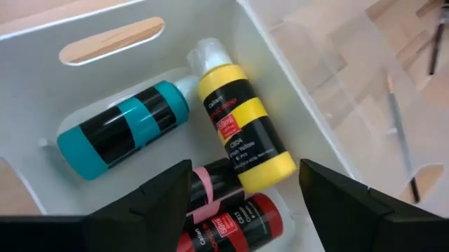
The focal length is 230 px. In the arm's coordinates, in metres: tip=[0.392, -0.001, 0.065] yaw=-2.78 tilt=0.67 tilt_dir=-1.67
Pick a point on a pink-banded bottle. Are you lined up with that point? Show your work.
Pink-banded bottle: at (210, 180)
Where the gripper would land if it went straight down: (220, 172)
Gap right in the image ≈ -0.007 m
Gap up in the image ≈ -0.005 m
Image right, in the arm's axes = (cos(yaw), sin(yaw)) = (cos(-2.78), sin(-2.78)) = (-0.935, -0.354)
Image up, in the arm's axes = (-sin(yaw), cos(yaw)) = (0.354, -0.935)
Move = gap right × image right + gap up × image up = -0.007 × (-0.935, -0.354) + (-0.005) × (0.354, -0.935) = (0.005, 0.007) m
Goal = tip + move = (0.392, -0.001) + (0.005, 0.007) = (0.397, 0.006) m
Length of the move = √(0.005² + 0.007²) = 0.009 m
Lined up (within 0.02 m)? 0.009 < 0.02, so yes
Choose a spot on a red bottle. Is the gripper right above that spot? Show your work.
Red bottle: at (238, 224)
Where the gripper would land if it went straight down: (220, 172)
Gap right in the image ≈ 0.014 m
Gap up in the image ≈ -0.033 m
Image right, in the arm's axes = (cos(yaw), sin(yaw)) = (cos(-2.78), sin(-2.78)) = (-0.935, -0.354)
Image up, in the arm's axes = (-sin(yaw), cos(yaw)) = (0.354, -0.935)
Move = gap right × image right + gap up × image up = 0.014 × (-0.935, -0.354) + (-0.033) × (0.354, -0.935) = (-0.025, 0.026) m
Goal = tip + move = (0.392, -0.001) + (-0.025, 0.026) = (0.367, 0.025) m
Length of the move = √((-0.025)² + 0.026²) = 0.036 m
Lined up (within 0.02 m)? 0.036 ≥ 0.02, so no
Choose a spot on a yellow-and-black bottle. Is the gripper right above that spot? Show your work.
Yellow-and-black bottle: at (241, 126)
Where the gripper would land if it went straight down: (220, 172)
Gap right in the image ≈ 0.004 m
Gap up in the image ≈ 0.025 m
Image right, in the arm's axes = (cos(yaw), sin(yaw)) = (cos(-2.78), sin(-2.78)) = (-0.935, -0.354)
Image up, in the arm's axes = (-sin(yaw), cos(yaw)) = (0.354, -0.935)
Move = gap right × image right + gap up × image up = 0.004 × (-0.935, -0.354) + 0.025 × (0.354, -0.935) = (0.005, -0.025) m
Goal = tip + move = (0.392, -0.001) + (0.005, -0.025) = (0.397, -0.026) m
Length of the move = √(0.005² + (-0.025)²) = 0.025 m
Lined up (within 0.02 m)? 0.025 ≥ 0.02, so no
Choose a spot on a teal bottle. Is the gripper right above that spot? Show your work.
Teal bottle: at (123, 129)
Where the gripper would land if it went straight down: (220, 172)
Gap right in the image ≈ -0.060 m
Gap up in the image ≈ 0.024 m
Image right, in the arm's axes = (cos(yaw), sin(yaw)) = (cos(-2.78), sin(-2.78)) = (-0.935, -0.354)
Image up, in the arm's axes = (-sin(yaw), cos(yaw)) = (0.354, -0.935)
Move = gap right × image right + gap up × image up = -0.060 × (-0.935, -0.354) + 0.024 × (0.354, -0.935) = (0.065, -0.001) m
Goal = tip + move = (0.392, -0.001) + (0.065, -0.001) = (0.457, -0.002) m
Length of the move = √(0.065² + (-0.001)²) = 0.065 m
Lined up (within 0.02 m)? 0.065 ≥ 0.02, so no
